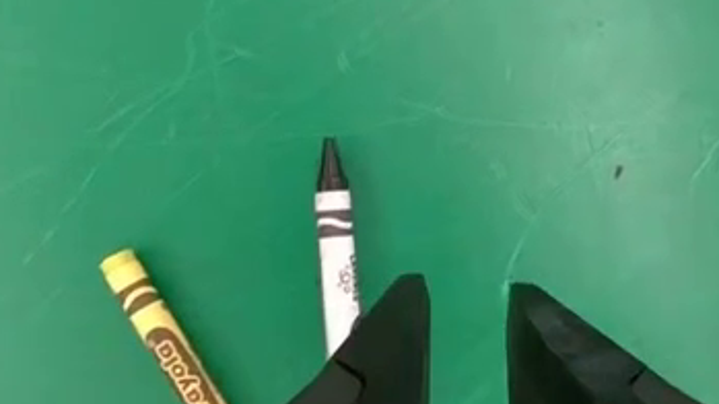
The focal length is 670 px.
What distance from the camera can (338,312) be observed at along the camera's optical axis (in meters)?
0.161

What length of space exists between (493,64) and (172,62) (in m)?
0.082

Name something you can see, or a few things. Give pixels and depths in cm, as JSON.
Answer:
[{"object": "grey-white crayon", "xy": [334, 246], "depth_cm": 16.2}, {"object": "yellow crayon", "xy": [169, 372], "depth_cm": 16.5}]

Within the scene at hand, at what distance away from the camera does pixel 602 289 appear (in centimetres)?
16.2

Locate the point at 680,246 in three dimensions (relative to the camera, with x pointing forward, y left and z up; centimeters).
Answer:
(16.0, -7.9, -1.1)

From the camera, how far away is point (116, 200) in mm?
175

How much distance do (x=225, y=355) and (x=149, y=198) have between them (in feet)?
0.144

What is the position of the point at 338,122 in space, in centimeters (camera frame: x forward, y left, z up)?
(16.9, 0.5, 2.0)

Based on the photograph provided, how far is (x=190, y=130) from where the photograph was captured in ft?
0.569

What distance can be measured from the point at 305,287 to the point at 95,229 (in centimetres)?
5.6

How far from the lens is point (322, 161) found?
0.167 metres

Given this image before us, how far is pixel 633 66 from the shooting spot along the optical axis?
6.40 inches

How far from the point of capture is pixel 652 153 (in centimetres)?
16.2

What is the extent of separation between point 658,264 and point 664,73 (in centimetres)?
4.8

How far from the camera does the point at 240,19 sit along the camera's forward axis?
17.3cm
